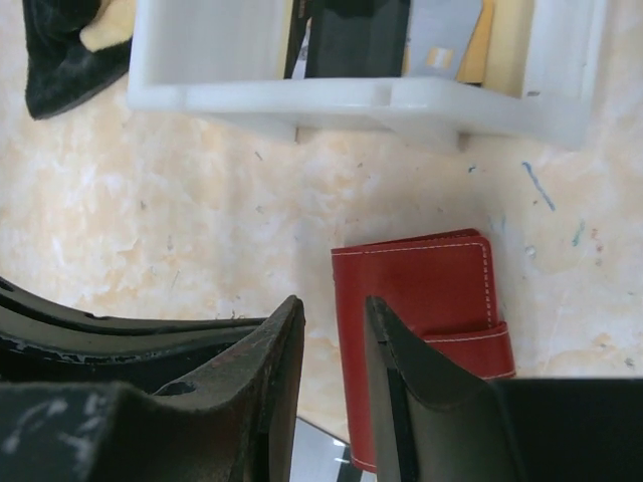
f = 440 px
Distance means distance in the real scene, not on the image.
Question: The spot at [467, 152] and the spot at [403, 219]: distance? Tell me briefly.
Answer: 43 mm

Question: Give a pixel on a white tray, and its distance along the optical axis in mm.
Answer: [363, 100], 136 mm

